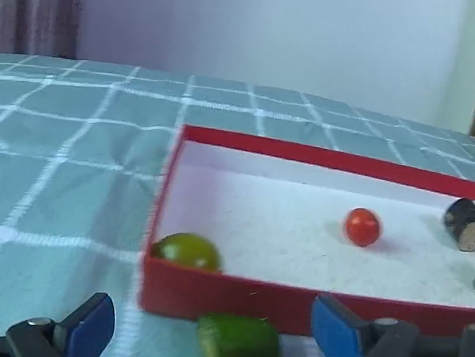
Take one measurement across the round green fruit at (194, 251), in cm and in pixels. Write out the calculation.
Physical span ≈ 3.2 cm
Opposite edges: (154, 244), (220, 256)
Apparent span = sqrt((220 - 154)^2 + (256 - 244)^2) = 67 px
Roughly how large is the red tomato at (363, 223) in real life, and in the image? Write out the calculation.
Physical span ≈ 2.7 cm
Opposite edges: (363, 208), (363, 247)
Apparent span = 247 - 208 = 39 px
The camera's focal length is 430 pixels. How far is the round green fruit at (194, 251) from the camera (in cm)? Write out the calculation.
Distance from the camera = focal length * physical span / apparent span = 430 * 3.2 / 67 = 20.5 cm
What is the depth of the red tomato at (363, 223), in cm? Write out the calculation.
Distance from the camera = focal length * physical span / apparent span = 430 * 2.7 / 39 = 29.8 cm
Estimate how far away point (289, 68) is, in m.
1.15
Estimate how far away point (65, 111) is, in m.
0.42
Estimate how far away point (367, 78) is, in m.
1.10
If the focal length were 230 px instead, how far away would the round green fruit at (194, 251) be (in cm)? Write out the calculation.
Distance from the camera = focal length * physical span / apparent span = 230 * 3.2 / 67 = 11.0 cm
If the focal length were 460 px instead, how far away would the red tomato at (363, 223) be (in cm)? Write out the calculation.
Distance from the camera = focal length * physical span / apparent span = 460 * 2.7 / 39 = 31.8 cm
